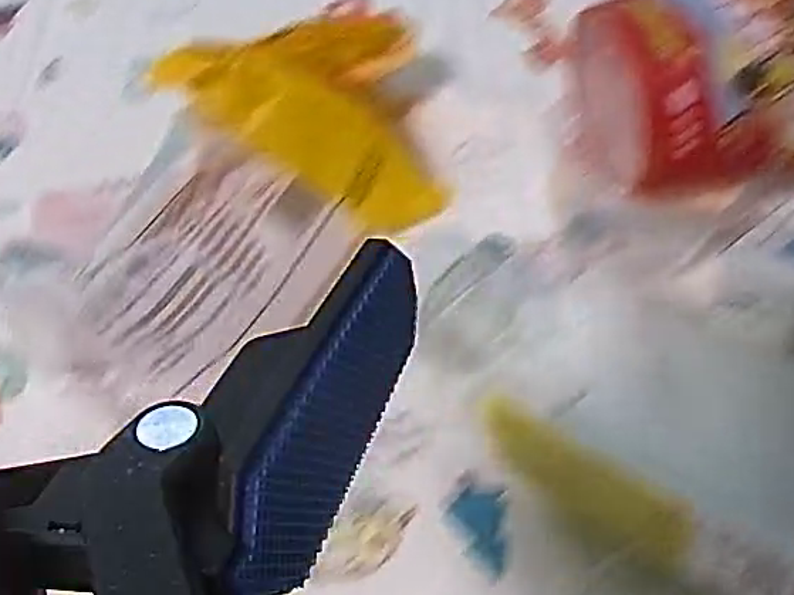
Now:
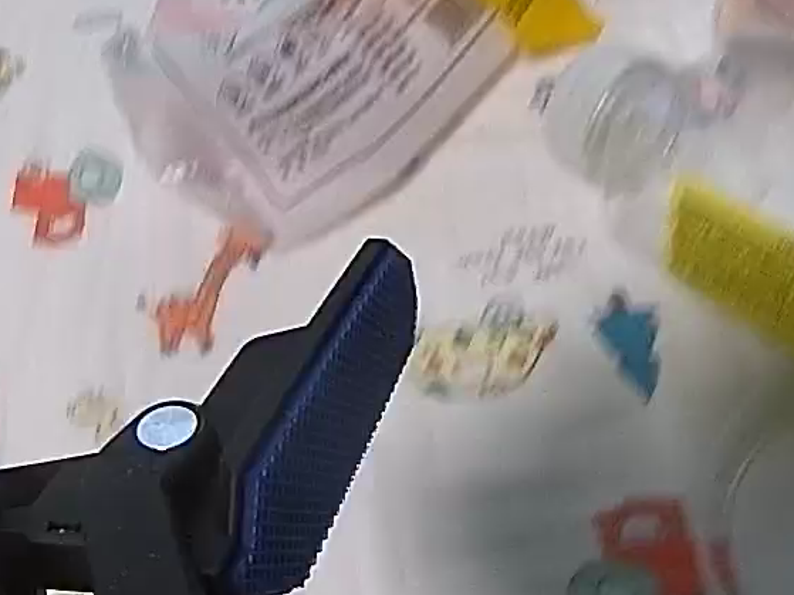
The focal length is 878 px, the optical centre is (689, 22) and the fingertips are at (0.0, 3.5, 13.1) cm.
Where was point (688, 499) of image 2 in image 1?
out of view
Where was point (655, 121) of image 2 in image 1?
[498, 299]
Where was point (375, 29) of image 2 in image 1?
[223, 230]
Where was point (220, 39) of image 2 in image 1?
[82, 255]
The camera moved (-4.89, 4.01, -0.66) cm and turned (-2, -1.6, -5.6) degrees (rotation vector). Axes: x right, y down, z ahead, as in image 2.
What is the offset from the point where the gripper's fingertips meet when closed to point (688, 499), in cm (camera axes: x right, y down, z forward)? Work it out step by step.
Match in image 1: out of view, so can't triangulate
Depth by eye ≈ 19.1 cm
Right of the camera ≈ 0.0 cm
Down from the camera ≈ 11.6 cm
Offset = (right, down, depth) − fingertips = (0.0, 11.6, 19.1) − (0.0, 3.5, 13.1) = (0.0, 8.1, 6.0) cm
Would closing now pinch that exact spot? no
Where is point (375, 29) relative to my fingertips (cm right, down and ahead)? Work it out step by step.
Match in image 1: (223, 230)
Lens distortion: too large to triangulate
Depth by eye ≈ 24.8 cm
Right of the camera ≈ -9.3 cm
Down from the camera ≈ 0.2 cm
Offset = (right, down, depth) − fingertips = (-9.3, 0.2, 24.8) − (0.0, 3.5, 13.1) = (-9.3, -3.3, 11.7) cm
Would closing now pinch that exact spot? no
